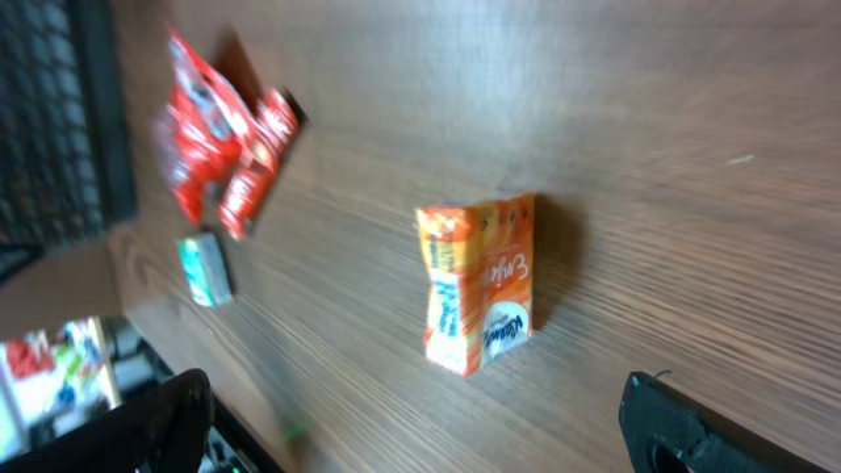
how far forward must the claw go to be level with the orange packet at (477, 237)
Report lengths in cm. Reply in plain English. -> It's 8.2 cm.
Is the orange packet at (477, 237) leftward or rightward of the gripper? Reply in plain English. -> For the orange packet at (477, 237), it's right.
